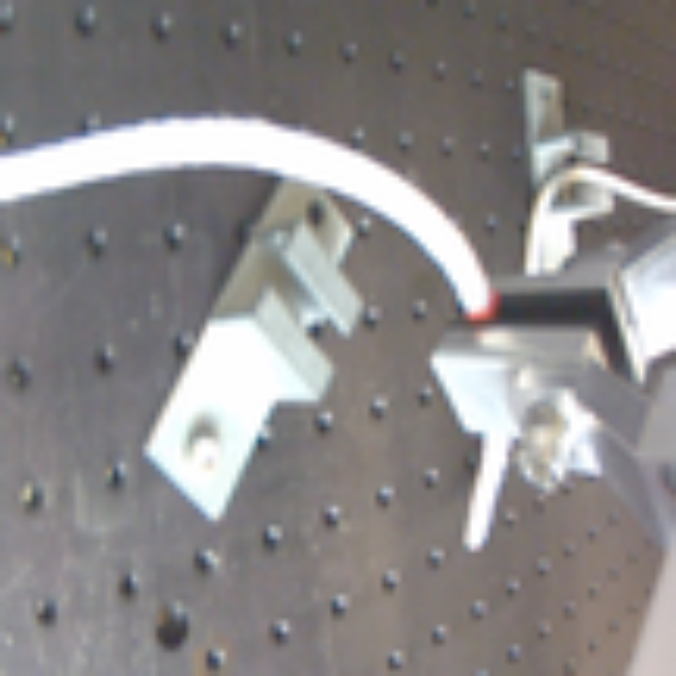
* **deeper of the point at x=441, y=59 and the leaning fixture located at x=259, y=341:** the point at x=441, y=59
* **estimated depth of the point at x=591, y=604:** 338 mm
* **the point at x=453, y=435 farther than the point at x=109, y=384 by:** 89 mm
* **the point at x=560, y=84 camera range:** 331 mm
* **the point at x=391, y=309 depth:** 248 mm
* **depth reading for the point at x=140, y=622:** 182 mm
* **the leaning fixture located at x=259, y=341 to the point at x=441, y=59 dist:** 140 mm
